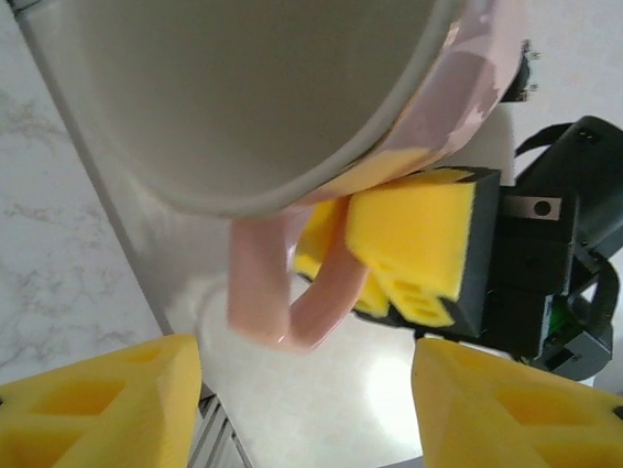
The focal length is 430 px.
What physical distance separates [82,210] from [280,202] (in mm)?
591

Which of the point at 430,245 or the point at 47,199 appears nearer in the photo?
the point at 430,245

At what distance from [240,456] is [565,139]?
71.5 centimetres

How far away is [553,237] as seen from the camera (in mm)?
167

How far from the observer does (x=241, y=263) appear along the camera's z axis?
0.296ft

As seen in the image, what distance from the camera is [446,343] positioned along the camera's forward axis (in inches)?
3.45

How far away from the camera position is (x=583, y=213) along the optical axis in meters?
0.217

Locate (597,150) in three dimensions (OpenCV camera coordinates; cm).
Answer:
(14.2, -4.2, 21.4)

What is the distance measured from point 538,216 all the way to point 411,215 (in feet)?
0.259

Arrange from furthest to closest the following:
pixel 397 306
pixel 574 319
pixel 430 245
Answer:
pixel 574 319 > pixel 397 306 > pixel 430 245

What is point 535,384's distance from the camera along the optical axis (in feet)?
0.234

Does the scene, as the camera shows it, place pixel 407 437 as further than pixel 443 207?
Yes

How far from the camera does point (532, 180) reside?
0.747 ft

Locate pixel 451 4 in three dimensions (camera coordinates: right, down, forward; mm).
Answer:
(19, -31, 57)

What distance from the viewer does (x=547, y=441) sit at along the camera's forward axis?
58mm

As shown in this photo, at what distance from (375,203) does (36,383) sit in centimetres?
8.7

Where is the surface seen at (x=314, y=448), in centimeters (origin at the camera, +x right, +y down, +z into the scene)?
(0.5, 37.4, 75.6)

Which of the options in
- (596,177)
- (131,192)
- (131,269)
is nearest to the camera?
(596,177)

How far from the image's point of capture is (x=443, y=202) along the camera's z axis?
0.123 metres

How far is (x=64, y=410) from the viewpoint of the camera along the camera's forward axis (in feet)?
0.227

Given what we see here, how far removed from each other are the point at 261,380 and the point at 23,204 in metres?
0.460

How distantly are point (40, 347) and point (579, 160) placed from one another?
1.514ft
